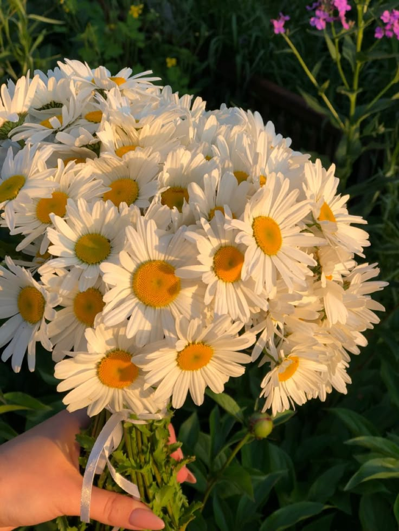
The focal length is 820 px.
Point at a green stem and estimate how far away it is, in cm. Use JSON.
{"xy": [358, 62], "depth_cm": 101.2}
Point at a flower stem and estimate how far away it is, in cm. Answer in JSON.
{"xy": [314, 82], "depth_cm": 103.8}
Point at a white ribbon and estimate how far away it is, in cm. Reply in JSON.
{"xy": [103, 459], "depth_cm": 71.5}
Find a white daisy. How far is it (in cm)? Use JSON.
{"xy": [151, 283], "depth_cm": 61.5}
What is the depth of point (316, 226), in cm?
63.8
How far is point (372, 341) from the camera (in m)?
1.016
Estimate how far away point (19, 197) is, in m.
0.616
